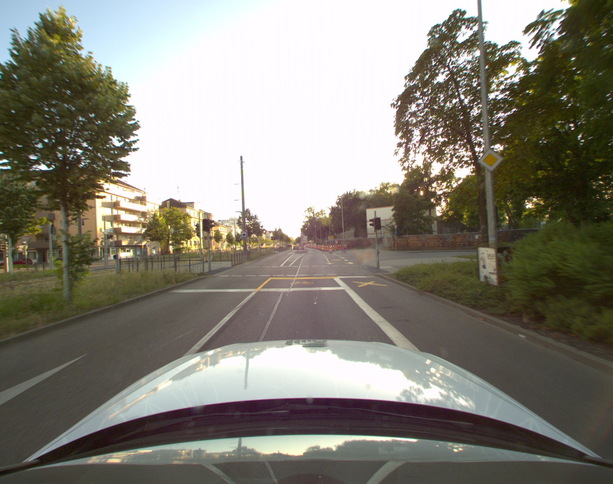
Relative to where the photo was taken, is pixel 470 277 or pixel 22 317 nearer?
pixel 22 317

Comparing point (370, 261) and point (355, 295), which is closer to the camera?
point (355, 295)

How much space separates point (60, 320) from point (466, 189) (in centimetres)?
1290

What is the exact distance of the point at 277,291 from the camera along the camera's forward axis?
8.44m

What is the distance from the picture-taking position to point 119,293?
7271mm

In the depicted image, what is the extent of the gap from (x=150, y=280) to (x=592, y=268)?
11970mm

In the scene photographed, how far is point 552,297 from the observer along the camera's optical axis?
427cm

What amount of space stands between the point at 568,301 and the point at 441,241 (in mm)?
34776

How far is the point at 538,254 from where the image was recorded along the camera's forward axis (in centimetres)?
448

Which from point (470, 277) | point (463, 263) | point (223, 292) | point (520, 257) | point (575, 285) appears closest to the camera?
point (575, 285)

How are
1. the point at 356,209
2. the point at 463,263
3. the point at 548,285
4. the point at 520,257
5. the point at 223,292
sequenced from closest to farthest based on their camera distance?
the point at 548,285 → the point at 520,257 → the point at 223,292 → the point at 463,263 → the point at 356,209

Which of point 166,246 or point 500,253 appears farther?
point 166,246

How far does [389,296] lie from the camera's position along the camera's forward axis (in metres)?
7.14

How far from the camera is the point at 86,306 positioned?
5.97m

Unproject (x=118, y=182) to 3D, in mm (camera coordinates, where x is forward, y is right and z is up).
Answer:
(7678, -5690, 1776)

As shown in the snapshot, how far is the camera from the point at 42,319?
16.3 feet

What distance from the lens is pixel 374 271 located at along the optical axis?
1387 cm

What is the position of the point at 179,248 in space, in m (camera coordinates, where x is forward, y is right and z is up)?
(76.61, -38.44, -1.94)

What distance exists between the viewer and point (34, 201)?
17058 millimetres

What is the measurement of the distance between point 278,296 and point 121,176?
17.9 feet

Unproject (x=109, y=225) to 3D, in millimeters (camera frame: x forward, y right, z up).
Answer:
(53355, -41476, 3343)

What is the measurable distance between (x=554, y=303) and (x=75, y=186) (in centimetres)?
1023

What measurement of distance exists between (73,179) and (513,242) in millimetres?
11271
